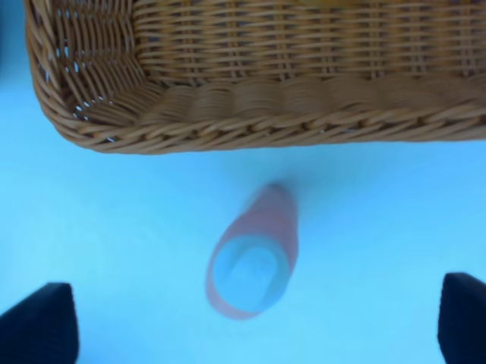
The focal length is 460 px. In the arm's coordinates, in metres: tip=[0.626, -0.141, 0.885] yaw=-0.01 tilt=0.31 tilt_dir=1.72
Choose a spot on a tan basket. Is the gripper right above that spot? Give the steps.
Tan basket: at (135, 76)
Spot straight below the gripper: (263, 213)
Gap right in the picture ≈ -0.074 m
Gap up in the picture ≈ 0.082 m
Picture right, in the arm's axes = (cos(yaw), sin(yaw)) = (cos(-0.01), sin(-0.01)) = (1.000, -0.010)
Picture up, in the arm's axes = (-sin(yaw), cos(yaw)) = (0.010, 1.000)
Move = gap right × picture right + gap up × picture up = -0.074 × (1.000, -0.010) + 0.082 × (0.010, 1.000) = (-0.073, 0.083) m
New position = tip + move = (0.626, -0.141) + (-0.073, 0.083) = (0.553, -0.058) m
Distance to move = √((-0.073)² + 0.083²) = 0.111 m
Lined up (within 0.02 m)? 0.111 ≥ 0.02, so no
